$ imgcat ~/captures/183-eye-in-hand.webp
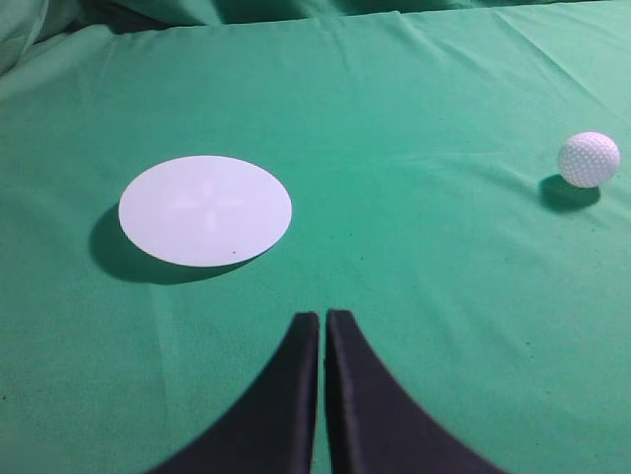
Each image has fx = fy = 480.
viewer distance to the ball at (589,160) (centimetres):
33.6
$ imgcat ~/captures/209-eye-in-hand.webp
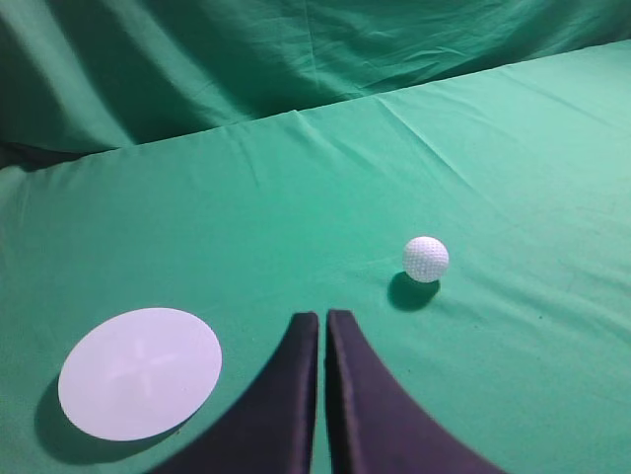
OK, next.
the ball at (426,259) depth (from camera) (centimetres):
41.0
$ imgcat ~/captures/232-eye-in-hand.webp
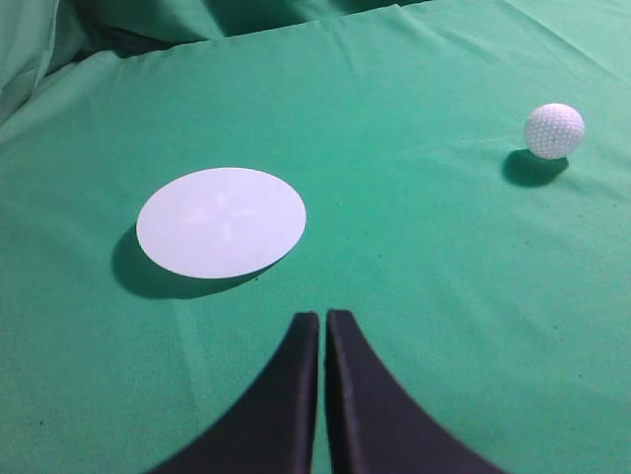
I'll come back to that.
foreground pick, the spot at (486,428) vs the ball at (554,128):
spot at (486,428)
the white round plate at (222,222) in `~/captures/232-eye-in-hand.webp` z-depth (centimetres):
34.9
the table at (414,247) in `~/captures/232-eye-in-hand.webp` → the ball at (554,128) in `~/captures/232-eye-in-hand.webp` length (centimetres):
13.3
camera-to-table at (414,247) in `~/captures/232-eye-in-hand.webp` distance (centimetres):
31.4
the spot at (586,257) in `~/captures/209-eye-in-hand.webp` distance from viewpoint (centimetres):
44.2
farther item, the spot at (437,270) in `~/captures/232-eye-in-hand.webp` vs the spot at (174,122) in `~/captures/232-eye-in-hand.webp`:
spot at (174,122) in `~/captures/232-eye-in-hand.webp`
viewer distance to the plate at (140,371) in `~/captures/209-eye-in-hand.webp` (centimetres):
37.8
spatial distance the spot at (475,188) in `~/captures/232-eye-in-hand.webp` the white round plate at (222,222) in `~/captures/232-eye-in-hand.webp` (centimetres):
18.5
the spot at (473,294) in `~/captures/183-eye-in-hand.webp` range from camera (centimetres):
28.8
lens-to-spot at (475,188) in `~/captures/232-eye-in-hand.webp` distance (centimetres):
35.2
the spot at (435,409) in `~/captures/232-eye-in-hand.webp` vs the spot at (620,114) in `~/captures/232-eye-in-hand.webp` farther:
spot at (620,114) in `~/captures/232-eye-in-hand.webp`
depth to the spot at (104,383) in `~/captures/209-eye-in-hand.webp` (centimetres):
36.9
